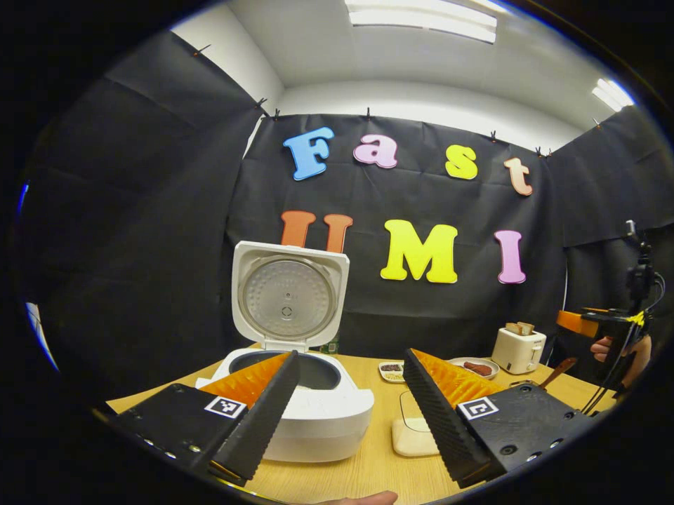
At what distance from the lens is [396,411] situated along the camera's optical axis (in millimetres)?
382

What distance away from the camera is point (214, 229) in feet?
2.85

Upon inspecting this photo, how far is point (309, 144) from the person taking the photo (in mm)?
1038

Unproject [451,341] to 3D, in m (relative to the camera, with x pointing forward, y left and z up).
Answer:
(0.815, -0.493, -0.449)

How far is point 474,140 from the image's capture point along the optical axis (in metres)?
0.97

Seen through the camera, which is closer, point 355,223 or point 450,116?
point 355,223

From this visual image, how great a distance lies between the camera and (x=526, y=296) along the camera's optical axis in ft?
2.60

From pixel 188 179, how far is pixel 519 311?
1.63 m

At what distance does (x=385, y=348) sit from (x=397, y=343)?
0.189 ft

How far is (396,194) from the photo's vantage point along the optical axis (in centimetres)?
98.1

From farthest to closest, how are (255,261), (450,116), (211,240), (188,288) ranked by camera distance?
(450,116) → (211,240) → (188,288) → (255,261)

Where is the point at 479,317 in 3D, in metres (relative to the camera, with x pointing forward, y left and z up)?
(0.816, -0.633, -0.333)

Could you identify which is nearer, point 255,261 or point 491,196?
point 255,261

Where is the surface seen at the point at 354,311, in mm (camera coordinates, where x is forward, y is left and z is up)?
(897, -71, -276)

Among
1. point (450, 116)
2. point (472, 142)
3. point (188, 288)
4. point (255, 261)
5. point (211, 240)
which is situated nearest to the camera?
point (255, 261)

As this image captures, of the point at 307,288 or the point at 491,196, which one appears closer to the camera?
the point at 307,288

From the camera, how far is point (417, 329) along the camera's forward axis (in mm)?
848

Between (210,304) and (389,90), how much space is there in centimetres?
222.8

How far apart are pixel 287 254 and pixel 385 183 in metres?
0.76

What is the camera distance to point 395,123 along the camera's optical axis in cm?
102.5

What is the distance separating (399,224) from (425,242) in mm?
146

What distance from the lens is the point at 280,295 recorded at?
16.91 inches

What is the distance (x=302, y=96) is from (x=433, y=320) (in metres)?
2.27
